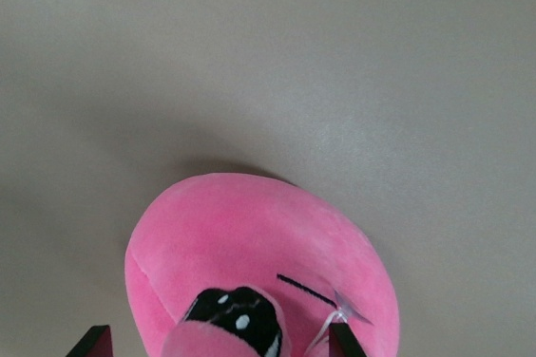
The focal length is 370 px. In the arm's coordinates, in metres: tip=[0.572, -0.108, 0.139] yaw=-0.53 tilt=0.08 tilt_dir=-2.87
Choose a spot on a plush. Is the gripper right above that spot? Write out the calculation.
Plush: pixel (244, 264)
Spot straight below the gripper: (221, 330)
Error right in the picture ≈ 0.009 m
Error up in the picture ≈ 0.020 m
Picture right, in the arm's axes = (cos(yaw), sin(yaw)) = (cos(-0.53), sin(-0.53)) = (0.863, -0.506)
Picture up, in the arm's axes = (-sin(yaw), cos(yaw)) = (0.506, 0.863)
Move = error right × picture right + error up × picture up = 0.009 × (0.863, -0.506) + 0.020 × (0.506, 0.863) = (0.018, 0.013) m
Target = tip + move = (0.572, -0.108) + (0.018, 0.013) = (0.590, -0.095) m
Length of the move = √(0.018² + 0.013²) = 0.022 m
Lined up (within 0.02 m)? 0.022 ≥ 0.02, so no
